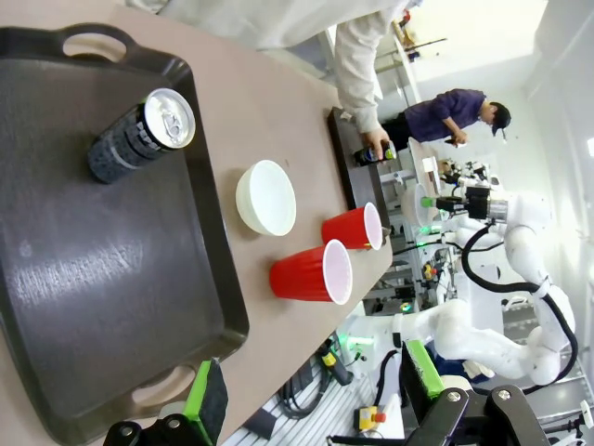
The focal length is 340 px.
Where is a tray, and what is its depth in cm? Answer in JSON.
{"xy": [121, 292], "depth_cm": 29.9}
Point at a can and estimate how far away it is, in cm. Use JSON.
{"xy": [158, 127], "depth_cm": 23.1}
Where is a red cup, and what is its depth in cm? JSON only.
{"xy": [316, 274], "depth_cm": 45.7}
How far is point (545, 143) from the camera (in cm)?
327.4
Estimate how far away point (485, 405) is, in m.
0.086
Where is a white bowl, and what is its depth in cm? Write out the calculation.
Position in the image: (264, 194)
Opposite edges: (265, 160), (265, 234)
Size in pixels = 234 - 160 = 74 px
Actual size: about 10.8 cm
Distance = focal length * actual size / size in pixels = 340 * 10.8 / 74 = 49.6 cm
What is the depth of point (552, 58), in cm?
272.5
